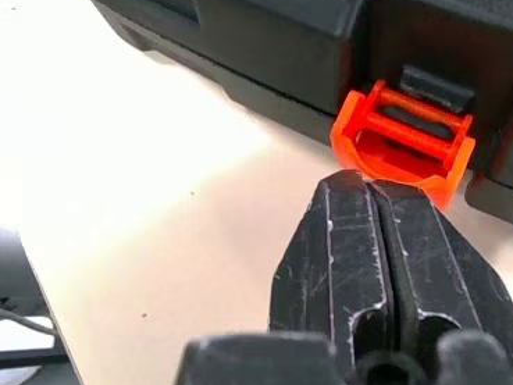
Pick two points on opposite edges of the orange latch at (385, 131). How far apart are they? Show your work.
Real size: about 2.7 cm
Edges: (340, 112), (466, 166)
Apparent size = sqrt((466 - 340)^2 + (166 - 112)^2) = 137 px
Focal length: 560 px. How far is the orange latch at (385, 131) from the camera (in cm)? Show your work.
Distance from the camera = focal length * real size / apparent size = 560 * 2.7 / 137 = 11.0 cm
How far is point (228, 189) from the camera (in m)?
0.156
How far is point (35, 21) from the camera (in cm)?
18.4
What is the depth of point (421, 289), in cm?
6.4
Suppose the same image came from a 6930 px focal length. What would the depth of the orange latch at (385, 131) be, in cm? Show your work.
Distance from the camera = focal length * real size / apparent size = 6930 * 2.7 / 137 = 136.6 cm
